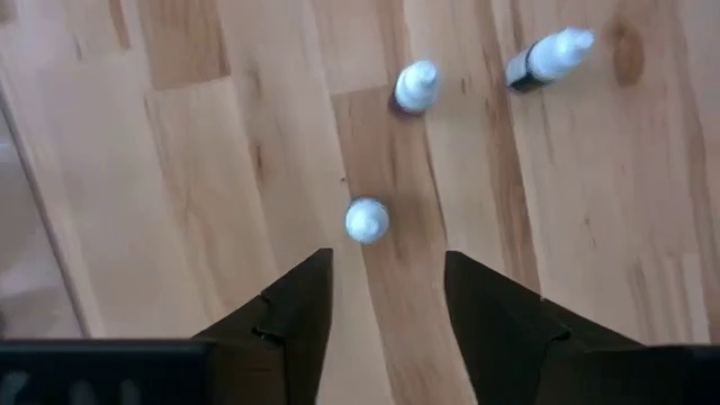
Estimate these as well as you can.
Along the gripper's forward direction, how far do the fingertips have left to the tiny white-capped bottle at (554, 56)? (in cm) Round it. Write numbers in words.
Six centimetres.
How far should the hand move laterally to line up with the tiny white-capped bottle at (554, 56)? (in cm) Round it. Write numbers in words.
Right: seven centimetres.
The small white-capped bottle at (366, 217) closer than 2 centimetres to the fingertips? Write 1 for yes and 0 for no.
0
